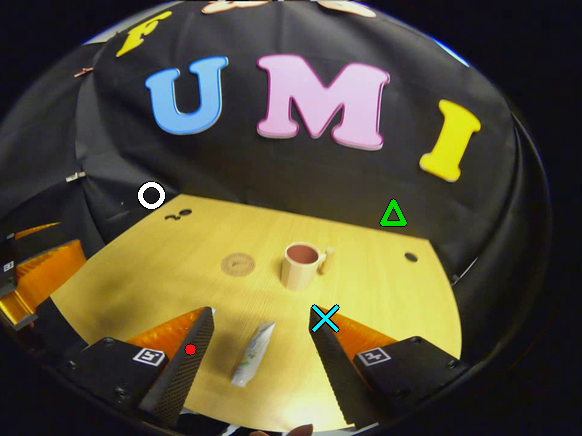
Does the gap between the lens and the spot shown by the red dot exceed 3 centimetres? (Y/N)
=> Y
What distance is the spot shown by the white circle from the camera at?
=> Approx. 73.7 centimetres
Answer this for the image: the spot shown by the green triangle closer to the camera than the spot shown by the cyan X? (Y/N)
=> N
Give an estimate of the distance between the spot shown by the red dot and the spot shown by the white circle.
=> Approx. 91.1 centimetres
